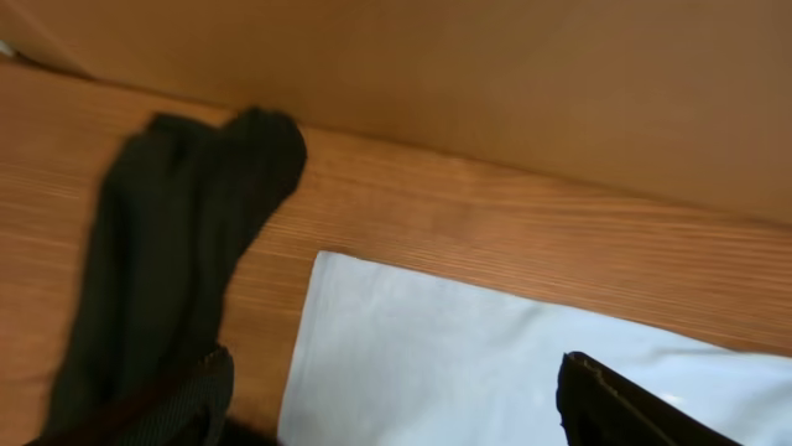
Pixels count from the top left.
### In gripper-forward terms, how far away is the cloth located at (x=430, y=352) from the tips?
(1) 97 millimetres (2) 170 millimetres
2

### To grab the cloth located at (x=430, y=352), do I steer left or right?
(1) right (2) left
1

